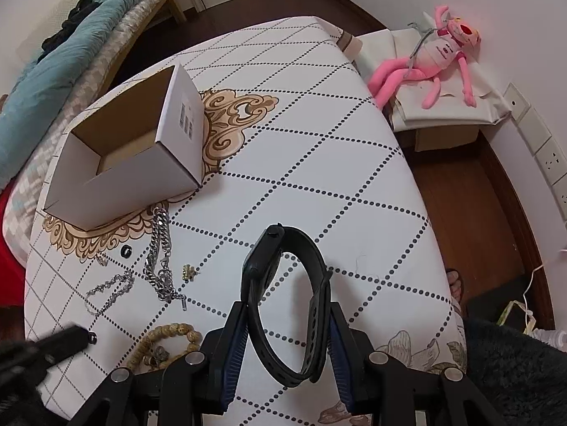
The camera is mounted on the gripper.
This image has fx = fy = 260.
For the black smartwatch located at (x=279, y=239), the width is 4 cm.
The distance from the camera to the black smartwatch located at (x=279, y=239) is 13 cm.
